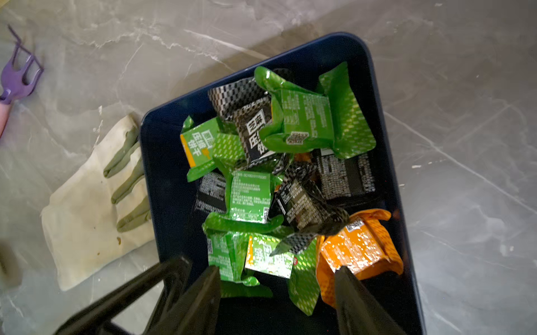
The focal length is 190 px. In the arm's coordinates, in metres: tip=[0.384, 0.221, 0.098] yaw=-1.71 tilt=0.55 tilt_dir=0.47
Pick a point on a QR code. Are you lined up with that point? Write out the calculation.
QR code: at (295, 140)
Going straight down, the gripper lands at: (294, 238)
Offset right in the picture ≈ 0.003 m
Offset up in the picture ≈ 0.068 m
Picture right, in the arm's axes = (cos(yaw), sin(yaw)) = (cos(-1.71), sin(-1.71)) = (-0.139, -0.990)
Picture up, in the arm's axes = (-sin(yaw), cos(yaw)) = (0.990, -0.139)
Move = offset right × picture right + offset up × picture up = 0.003 × (-0.139, -0.990) + 0.068 × (0.990, -0.139) = (0.067, -0.012) m
New position = tip + move = (0.384, 0.221) + (0.067, -0.012) = (0.451, 0.209) m
Length of the move = √(0.067² + (-0.012)²) = 0.068 m
Lined up (within 0.02 m)? 0.068 ≥ 0.02, so no
